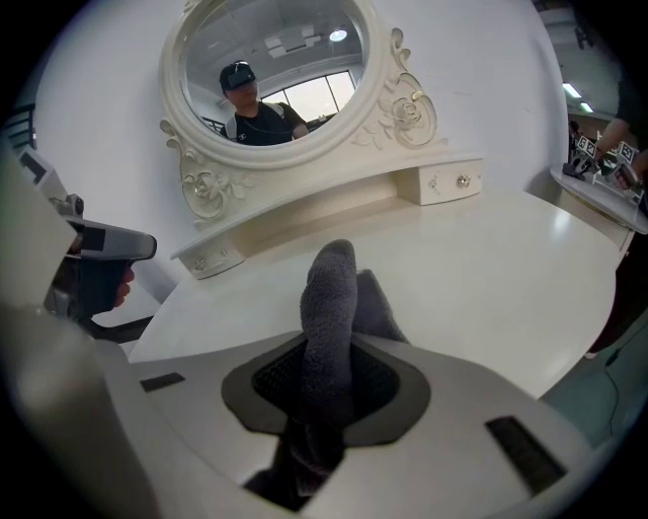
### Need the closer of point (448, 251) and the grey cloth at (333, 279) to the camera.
The grey cloth at (333, 279) is closer.

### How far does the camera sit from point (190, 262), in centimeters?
28.6 centimeters.

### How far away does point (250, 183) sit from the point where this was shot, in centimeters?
Maybe 32.0 centimeters.

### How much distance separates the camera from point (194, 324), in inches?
It's roughly 7.5 inches from the lens.

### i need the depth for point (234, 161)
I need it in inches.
Looks like 10.9 inches.

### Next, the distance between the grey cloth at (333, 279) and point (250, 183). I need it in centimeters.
Around 34.4 centimeters.

